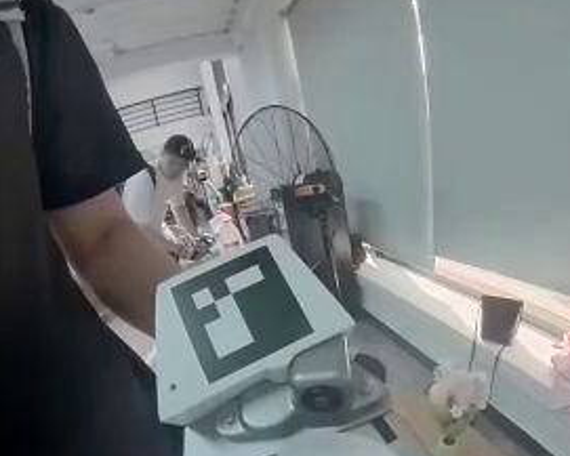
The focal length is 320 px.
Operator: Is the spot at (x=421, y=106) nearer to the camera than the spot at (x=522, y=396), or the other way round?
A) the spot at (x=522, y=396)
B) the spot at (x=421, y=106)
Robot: A
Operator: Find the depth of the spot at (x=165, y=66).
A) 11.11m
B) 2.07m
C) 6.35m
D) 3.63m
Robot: D
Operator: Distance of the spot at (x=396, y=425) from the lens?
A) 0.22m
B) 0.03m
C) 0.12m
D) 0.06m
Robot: C
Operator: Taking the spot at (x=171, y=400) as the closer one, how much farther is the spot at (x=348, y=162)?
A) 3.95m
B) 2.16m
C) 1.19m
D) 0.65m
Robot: B
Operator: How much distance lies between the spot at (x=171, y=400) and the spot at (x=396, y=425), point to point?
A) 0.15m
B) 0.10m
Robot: B
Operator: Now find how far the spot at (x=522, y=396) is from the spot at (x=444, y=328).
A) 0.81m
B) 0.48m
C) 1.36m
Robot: B
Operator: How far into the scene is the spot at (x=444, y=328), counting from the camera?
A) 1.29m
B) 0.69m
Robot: A
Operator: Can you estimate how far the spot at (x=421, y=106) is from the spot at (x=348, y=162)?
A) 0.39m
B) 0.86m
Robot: B
